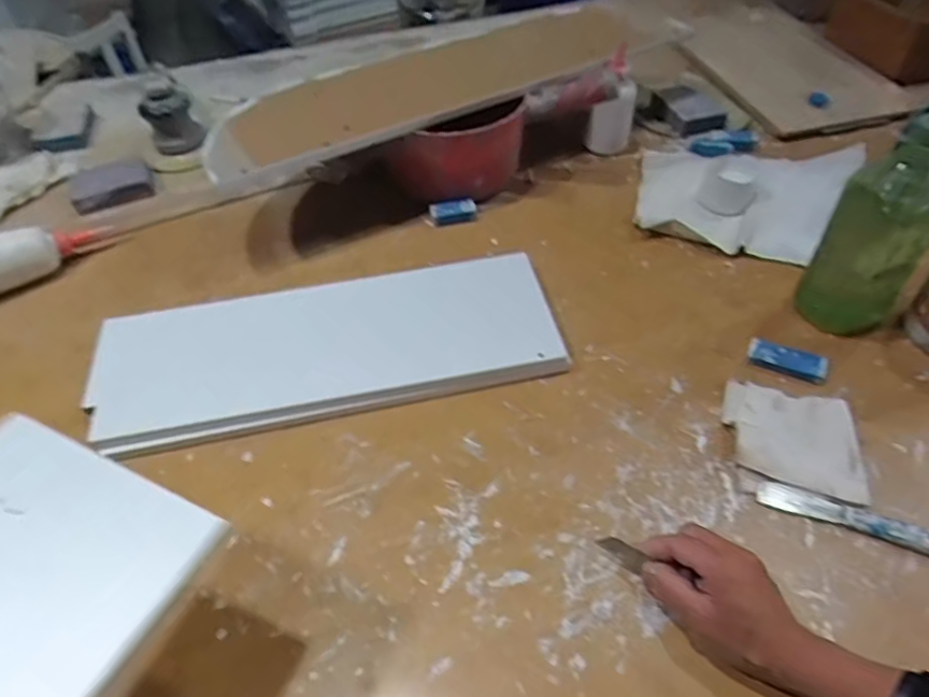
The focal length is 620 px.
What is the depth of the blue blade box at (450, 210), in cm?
77.3
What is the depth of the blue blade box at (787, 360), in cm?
60.3
